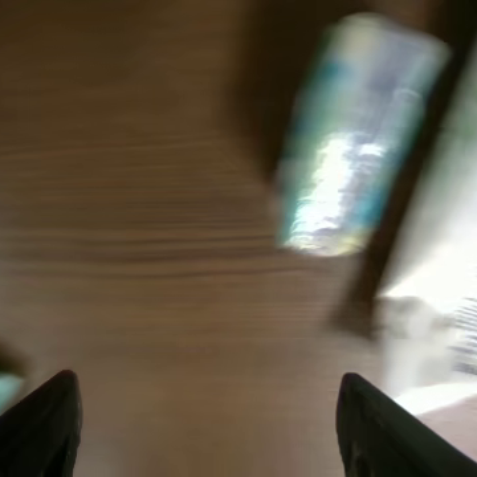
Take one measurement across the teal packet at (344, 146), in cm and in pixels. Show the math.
Real size ≈ 8.7 cm
Edges: (301, 251), (395, 24)
Size in pixels = √((395 − 301)² + (251 − 24)²) = 246 px
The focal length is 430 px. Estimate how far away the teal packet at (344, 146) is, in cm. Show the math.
Depth = focal length × real size ÷ size in pixels = 430 × 8.7 ÷ 246 = 15.2 cm
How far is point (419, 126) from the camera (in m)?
0.179
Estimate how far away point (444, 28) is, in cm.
16.4
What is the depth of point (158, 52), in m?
0.183
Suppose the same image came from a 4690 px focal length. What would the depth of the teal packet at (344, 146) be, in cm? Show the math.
Depth = focal length × real size ÷ size in pixels = 4690 × 8.7 ÷ 246 = 165.9 cm
